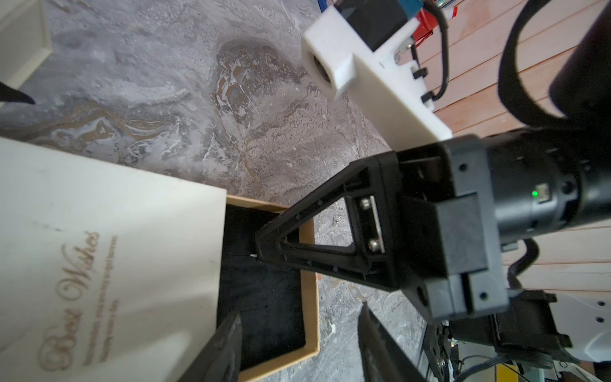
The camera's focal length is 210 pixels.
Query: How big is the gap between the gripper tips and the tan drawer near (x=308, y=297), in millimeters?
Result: About 57 millimeters
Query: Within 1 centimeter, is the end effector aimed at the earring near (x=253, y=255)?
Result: No
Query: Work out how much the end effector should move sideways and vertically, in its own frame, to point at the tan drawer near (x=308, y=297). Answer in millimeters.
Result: 6 millimeters to the right; 39 millimeters down
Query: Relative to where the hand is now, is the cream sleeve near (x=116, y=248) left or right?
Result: Left
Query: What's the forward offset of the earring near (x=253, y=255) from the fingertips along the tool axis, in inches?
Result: About 1.6 inches
